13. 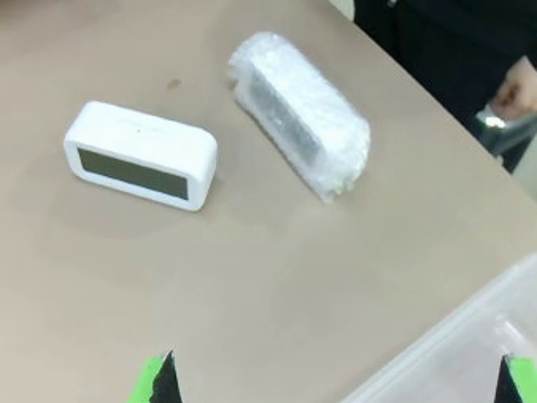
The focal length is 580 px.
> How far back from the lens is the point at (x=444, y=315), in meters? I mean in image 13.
About 0.52 m.
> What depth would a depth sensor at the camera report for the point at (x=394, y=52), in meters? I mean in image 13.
The camera is 0.82 m from the point at (x=394, y=52).
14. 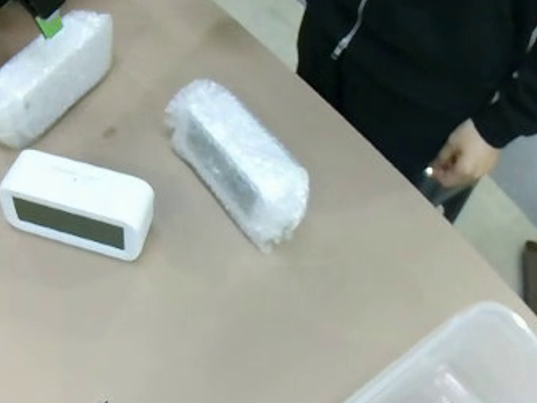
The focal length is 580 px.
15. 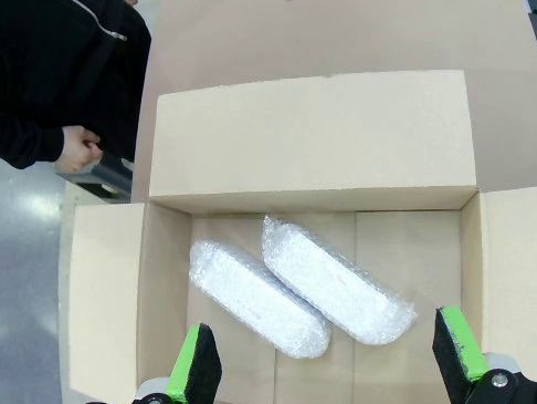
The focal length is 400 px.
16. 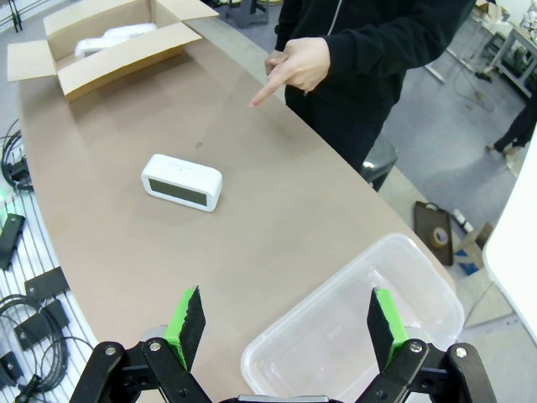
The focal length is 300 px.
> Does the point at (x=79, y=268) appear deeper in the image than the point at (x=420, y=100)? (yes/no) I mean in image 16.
No
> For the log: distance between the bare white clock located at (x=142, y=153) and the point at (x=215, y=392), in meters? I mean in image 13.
I'd say 0.22 m.
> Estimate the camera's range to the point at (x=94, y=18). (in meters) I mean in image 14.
It's about 0.60 m away.
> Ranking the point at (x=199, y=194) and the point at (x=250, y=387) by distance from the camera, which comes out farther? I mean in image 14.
It's the point at (x=199, y=194).
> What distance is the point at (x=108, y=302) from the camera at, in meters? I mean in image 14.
Somewhere near 0.51 m.
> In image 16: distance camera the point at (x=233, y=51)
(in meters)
Looks like 2.20 m.
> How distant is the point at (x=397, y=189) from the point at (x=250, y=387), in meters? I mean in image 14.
Somewhere around 0.28 m.
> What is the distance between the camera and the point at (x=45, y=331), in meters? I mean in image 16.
Close to 0.49 m.
